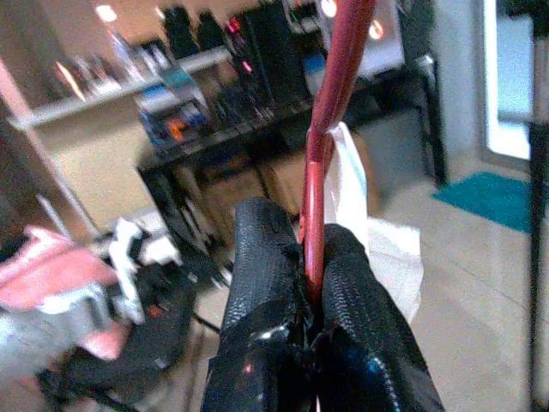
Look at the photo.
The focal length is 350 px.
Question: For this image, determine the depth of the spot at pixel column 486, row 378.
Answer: Approx. 87.6 cm.

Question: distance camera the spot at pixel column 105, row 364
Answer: Approx. 90.1 cm.

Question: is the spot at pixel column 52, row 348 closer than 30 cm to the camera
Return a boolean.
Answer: False

